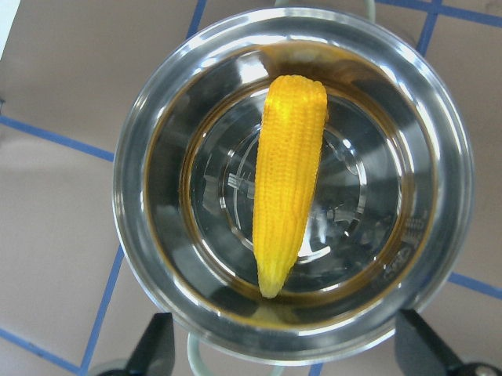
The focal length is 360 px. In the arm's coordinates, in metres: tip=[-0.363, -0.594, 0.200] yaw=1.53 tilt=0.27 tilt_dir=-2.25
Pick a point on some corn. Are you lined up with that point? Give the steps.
Corn: pixel (290, 140)
Spot straight below the gripper: (307, 266)
Offset right in the picture ≈ -0.005 m
Offset up in the picture ≈ 0.097 m
Picture right, in the arm's axes = (cos(yaw), sin(yaw)) = (cos(1.53), sin(1.53)) = (0.041, 0.999)
Picture up, in the arm's axes = (-sin(yaw), cos(yaw)) = (-0.999, 0.041)
Move = offset right * picture right + offset up * picture up = -0.005 * (0.041, 0.999) + 0.097 * (-0.999, 0.041) = (-0.097, -0.001) m
Goal = tip + move = (-0.363, -0.594) + (-0.097, -0.001) = (-0.460, -0.595) m
Distance to move = sqrt((-0.097)^2 + (-0.001)^2) = 0.097 m
Lined up (within 0.02 m)? 0.097 >= 0.02, so no
